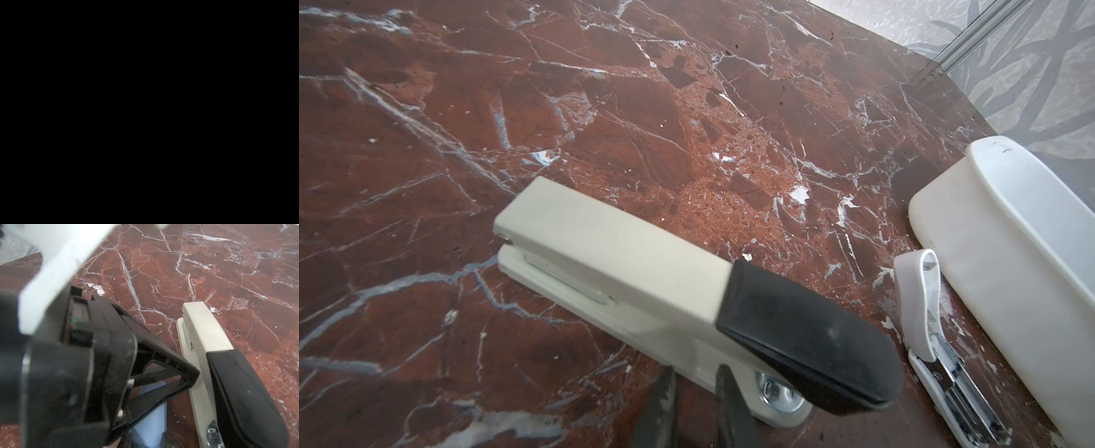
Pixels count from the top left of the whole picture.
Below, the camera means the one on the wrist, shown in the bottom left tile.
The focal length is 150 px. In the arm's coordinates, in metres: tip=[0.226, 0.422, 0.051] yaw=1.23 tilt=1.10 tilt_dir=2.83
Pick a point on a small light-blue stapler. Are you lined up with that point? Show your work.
Small light-blue stapler: at (151, 432)
Where the gripper would land, going straight down: (143, 440)
Offset right in the image ≈ 0.006 m
Offset up in the image ≈ 0.005 m
Image right, in the arm's axes = (cos(yaw), sin(yaw)) = (cos(1.23), sin(1.23)) = (0.334, 0.942)
Image up, in the arm's axes = (-sin(yaw), cos(yaw)) = (-0.942, 0.334)
Move = offset right × image right + offset up × image up = 0.006 × (0.334, 0.942) + 0.005 × (-0.942, 0.334) = (-0.003, 0.007) m
Target = tip + move = (0.226, 0.422) + (-0.003, 0.007) = (0.223, 0.429) m
Length of the move = √((-0.003)² + 0.007²) = 0.008 m
Lined up (within 0.02 m)? 0.008 < 0.02, so yes
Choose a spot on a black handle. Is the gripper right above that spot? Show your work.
Black handle: at (212, 362)
Where the gripper would land, going straight down: (143, 440)
Offset right in the image ≈ 0.051 m
Offset up in the image ≈ 0.041 m
Image right, in the arm's axes = (cos(yaw), sin(yaw)) = (cos(1.23), sin(1.23)) = (0.334, 0.942)
Image up, in the arm's axes = (-sin(yaw), cos(yaw)) = (-0.942, 0.334)
Move = offset right × image right + offset up × image up = 0.051 × (0.334, 0.942) + 0.041 × (-0.942, 0.334) = (-0.022, 0.062) m
Target = tip + move = (0.226, 0.422) + (-0.022, 0.062) = (0.204, 0.484) m
Length of the move = √((-0.022)² + 0.062²) = 0.066 m
Lined up (within 0.02 m)? 0.066 ≥ 0.02, so no
